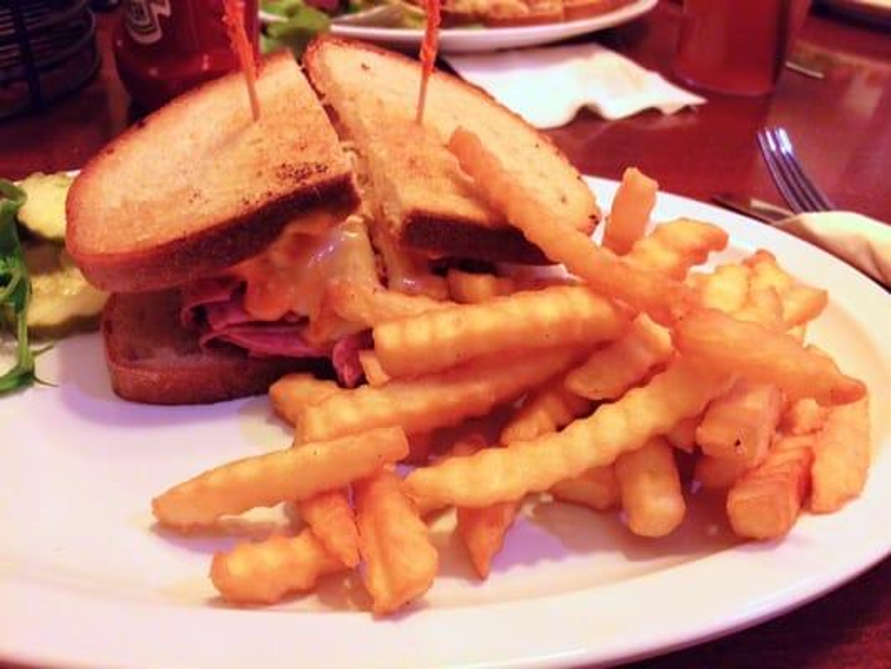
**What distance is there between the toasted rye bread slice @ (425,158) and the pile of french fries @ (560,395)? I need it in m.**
0.097 m

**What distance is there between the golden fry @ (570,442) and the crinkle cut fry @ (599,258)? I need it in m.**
0.049 m

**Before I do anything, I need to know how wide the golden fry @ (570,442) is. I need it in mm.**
11 mm

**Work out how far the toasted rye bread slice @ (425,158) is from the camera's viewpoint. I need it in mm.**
428 mm

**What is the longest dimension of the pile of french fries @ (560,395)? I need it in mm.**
166 mm

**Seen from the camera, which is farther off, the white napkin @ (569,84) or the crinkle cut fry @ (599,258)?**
the white napkin

